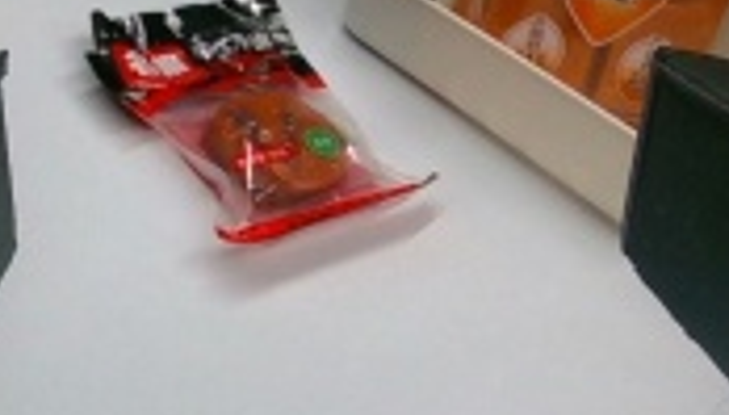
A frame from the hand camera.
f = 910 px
does pixel (207, 2) exceed 15 inches in distance from the camera
Reply YES or NO.
Answer: YES
Could you figure out which of pixel (592, 52) and pixel (710, 387) is farther away?
Answer: pixel (592, 52)
distance from pixel (592, 52) to pixel (207, 2)? I need it in inches. Just the number.
Answer: 8.0
